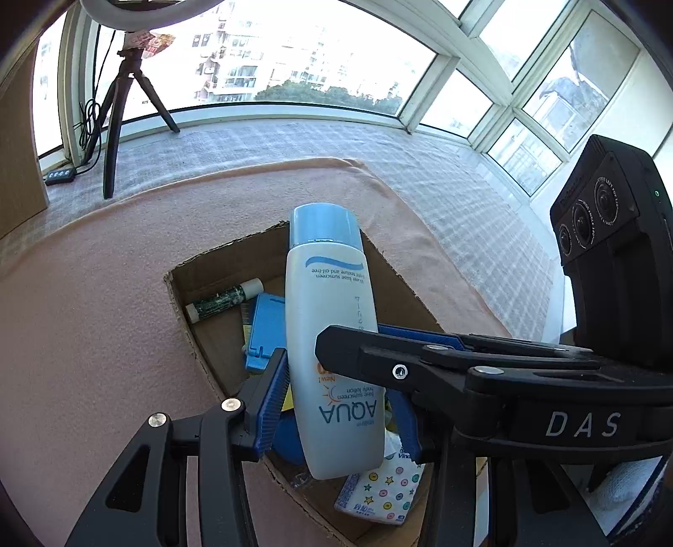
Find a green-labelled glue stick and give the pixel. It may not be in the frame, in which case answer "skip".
<225, 298>
